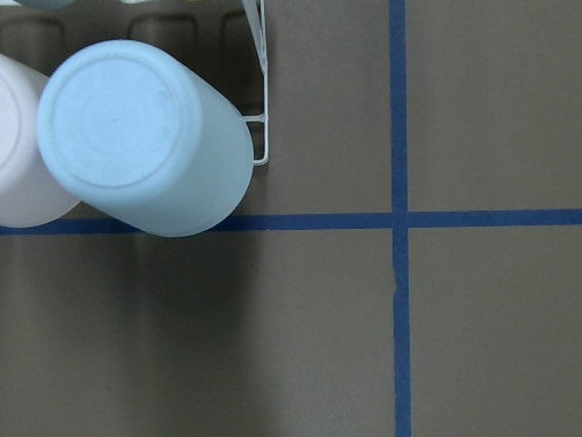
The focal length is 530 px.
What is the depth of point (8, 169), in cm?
18.2
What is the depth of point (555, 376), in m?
0.326
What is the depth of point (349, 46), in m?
0.333
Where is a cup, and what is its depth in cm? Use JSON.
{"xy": [139, 137], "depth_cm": 17.5}
